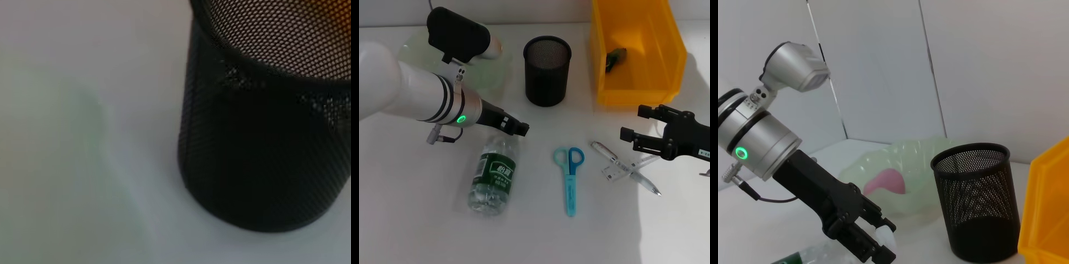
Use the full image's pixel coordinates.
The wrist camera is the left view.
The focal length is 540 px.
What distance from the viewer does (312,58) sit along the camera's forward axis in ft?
0.774

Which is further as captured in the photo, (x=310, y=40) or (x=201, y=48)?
(x=310, y=40)

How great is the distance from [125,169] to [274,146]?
87 millimetres

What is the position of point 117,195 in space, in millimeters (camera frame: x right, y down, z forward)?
(-26, 29, 243)

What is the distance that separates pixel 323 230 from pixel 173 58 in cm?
12.0

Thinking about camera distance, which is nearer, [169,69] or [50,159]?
[50,159]

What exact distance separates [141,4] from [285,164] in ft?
0.524

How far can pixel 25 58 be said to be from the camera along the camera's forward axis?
28.4cm

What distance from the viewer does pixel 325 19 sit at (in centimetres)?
22.3

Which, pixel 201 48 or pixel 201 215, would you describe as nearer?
pixel 201 48

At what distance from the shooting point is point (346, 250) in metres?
0.236

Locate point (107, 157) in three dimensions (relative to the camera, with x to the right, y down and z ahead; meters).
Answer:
(-0.032, 0.012, 0.253)

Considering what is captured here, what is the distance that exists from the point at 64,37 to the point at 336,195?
6.48 inches

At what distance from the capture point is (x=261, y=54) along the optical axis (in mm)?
241

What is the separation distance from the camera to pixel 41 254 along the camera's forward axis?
22.3cm

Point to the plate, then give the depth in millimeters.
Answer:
(6, 198), 236 millimeters

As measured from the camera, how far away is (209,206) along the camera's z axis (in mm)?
237

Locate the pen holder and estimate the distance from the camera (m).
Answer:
(307, 84), 0.156 m

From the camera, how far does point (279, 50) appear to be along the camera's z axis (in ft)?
0.785
